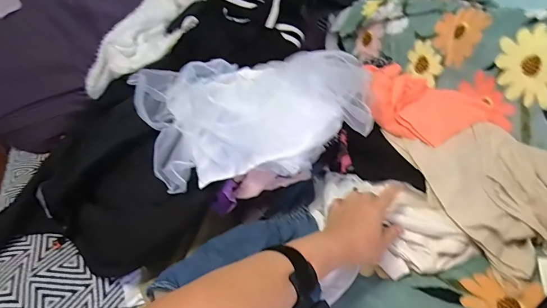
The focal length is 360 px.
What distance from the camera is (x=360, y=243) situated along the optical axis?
461 mm

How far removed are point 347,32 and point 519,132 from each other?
0.47m

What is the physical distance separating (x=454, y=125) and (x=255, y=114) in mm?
348

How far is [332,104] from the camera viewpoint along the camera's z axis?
1.936 feet

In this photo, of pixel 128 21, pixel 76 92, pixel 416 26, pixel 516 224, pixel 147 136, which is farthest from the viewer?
pixel 76 92

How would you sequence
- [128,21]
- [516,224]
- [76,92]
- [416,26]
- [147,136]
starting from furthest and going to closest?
1. [76,92]
2. [128,21]
3. [416,26]
4. [147,136]
5. [516,224]

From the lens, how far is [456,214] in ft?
1.81

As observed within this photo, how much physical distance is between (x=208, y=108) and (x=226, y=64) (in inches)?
4.31

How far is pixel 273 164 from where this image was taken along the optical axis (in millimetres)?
560

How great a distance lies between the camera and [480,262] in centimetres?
54.1

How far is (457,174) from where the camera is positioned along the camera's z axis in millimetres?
589

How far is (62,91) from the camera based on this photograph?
3.700 feet

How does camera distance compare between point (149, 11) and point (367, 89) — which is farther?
point (149, 11)

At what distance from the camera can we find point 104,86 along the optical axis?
836 mm

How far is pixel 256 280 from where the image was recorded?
1.136 feet

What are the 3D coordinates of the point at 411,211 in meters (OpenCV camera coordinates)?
(0.217, 0.090, 0.574)

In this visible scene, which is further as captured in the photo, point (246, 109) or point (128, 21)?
point (128, 21)

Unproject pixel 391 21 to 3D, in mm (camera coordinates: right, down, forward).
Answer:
(269, -302, 829)

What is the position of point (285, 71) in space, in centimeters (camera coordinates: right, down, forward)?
(1.9, -13.4, 59.4)

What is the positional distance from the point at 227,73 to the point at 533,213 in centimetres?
55.0

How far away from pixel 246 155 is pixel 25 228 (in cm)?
50.3

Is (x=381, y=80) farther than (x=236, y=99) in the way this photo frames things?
Yes

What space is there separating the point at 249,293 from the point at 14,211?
64.5 centimetres
